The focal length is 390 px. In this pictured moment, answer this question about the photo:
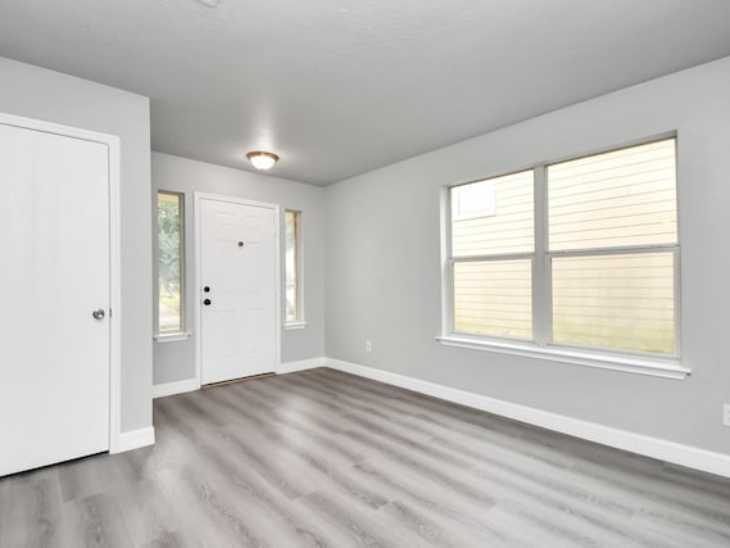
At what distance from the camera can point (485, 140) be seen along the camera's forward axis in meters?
3.68

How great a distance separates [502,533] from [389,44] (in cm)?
265

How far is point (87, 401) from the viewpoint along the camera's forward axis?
2.59 m

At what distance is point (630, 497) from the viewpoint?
222cm

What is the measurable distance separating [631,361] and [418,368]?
1978 millimetres

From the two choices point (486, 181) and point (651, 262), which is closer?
point (651, 262)

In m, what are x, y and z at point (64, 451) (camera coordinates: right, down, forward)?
(-1.97, 1.16, 2.51)

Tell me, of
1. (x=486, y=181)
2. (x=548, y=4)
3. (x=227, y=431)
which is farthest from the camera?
(x=486, y=181)

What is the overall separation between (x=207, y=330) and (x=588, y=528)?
3.86m

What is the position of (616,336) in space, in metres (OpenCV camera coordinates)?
(1.88, 0.47, 2.99)

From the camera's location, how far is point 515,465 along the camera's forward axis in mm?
2581

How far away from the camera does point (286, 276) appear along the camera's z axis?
17.2 feet

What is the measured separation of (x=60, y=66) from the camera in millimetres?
2449

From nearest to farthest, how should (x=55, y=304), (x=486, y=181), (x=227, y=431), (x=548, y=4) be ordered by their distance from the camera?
(x=548, y=4)
(x=55, y=304)
(x=227, y=431)
(x=486, y=181)

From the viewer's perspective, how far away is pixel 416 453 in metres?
2.74

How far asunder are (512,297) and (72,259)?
11.3ft

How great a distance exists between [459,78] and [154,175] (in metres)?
3.19

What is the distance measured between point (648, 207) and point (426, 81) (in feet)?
5.98

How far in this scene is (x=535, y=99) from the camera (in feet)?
9.84

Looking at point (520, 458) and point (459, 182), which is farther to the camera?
point (459, 182)

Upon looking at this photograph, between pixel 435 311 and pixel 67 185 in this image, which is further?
pixel 435 311

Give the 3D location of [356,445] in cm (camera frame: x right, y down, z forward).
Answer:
(-7, 126, 286)

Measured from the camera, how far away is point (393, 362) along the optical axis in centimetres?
456
